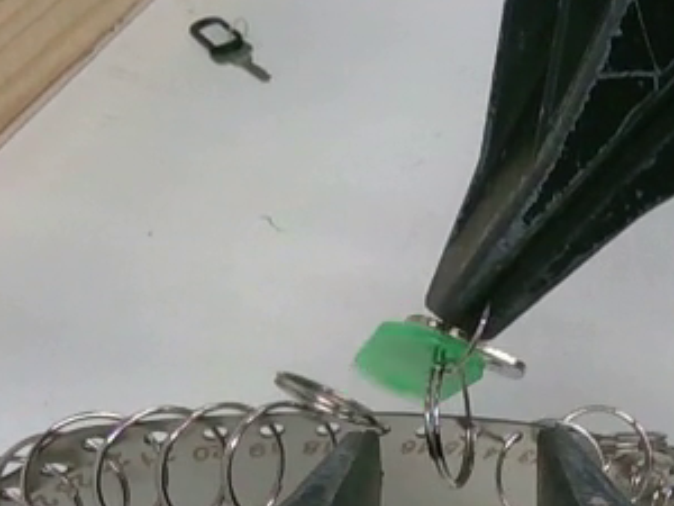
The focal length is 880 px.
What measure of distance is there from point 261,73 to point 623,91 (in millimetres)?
435

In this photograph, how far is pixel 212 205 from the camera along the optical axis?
17.63 inches

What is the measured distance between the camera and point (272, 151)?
0.475 meters

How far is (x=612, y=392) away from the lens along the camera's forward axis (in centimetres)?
32.8

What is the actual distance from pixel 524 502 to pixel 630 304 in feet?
0.753

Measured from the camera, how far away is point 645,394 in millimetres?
325

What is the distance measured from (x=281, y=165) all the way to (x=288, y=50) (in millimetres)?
115

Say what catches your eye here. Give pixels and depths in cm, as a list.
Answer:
- green-headed key (401, 351): 15.7 cm

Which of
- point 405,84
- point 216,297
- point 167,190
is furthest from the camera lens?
point 405,84

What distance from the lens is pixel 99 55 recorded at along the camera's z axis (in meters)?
0.571

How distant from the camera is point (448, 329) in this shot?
149mm

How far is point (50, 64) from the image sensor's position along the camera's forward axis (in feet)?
1.767

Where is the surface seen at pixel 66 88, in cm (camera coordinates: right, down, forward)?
(-15.4, -9.3, 54.5)

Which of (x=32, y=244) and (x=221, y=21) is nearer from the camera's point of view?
(x=32, y=244)

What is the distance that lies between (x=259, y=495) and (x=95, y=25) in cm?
48.1

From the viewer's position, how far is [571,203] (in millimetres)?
128

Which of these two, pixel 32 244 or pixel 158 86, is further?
pixel 158 86

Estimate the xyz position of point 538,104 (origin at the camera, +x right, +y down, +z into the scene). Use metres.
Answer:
(0.034, -0.025, 0.148)
